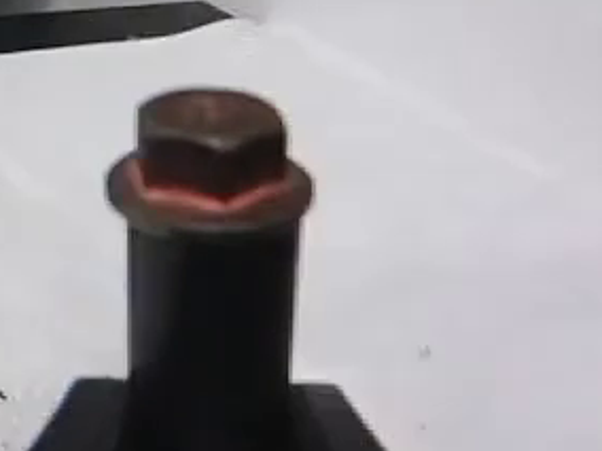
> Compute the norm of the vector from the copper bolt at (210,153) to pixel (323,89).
0.69 m.
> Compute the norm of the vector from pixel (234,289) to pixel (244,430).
0.02 m.
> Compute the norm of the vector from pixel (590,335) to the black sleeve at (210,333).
0.49 m.
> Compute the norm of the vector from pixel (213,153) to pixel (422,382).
0.39 m.
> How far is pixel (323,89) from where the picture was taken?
0.78 m.
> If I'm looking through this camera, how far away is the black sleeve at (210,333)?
0.10 m.
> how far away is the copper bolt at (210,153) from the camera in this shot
0.10 m.
